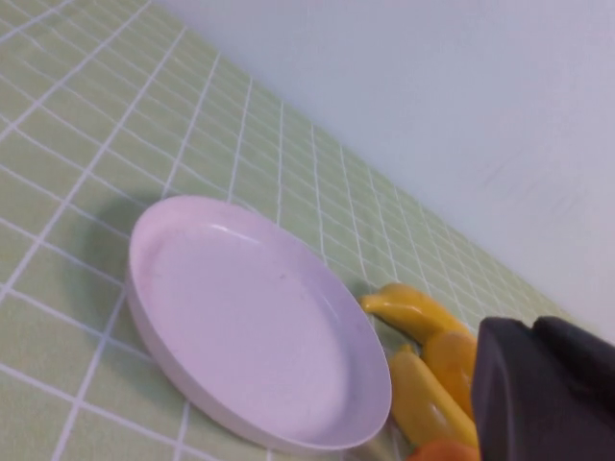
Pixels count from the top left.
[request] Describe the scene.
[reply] An empty pale pink plate rests on a green mat with a light grid. Yellow and orange fruit-like items sit to its right, near a dark gripper, and a plain pale surface fills the upper right.
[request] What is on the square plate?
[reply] The plate is round, not square, and it is empty.
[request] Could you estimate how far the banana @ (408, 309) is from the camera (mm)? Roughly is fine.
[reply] 470 millimetres.
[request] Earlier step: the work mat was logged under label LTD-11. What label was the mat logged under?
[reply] The mat was logged under label LTD-11.
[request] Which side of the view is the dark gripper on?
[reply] The dark gripper is at the lower right of the view.
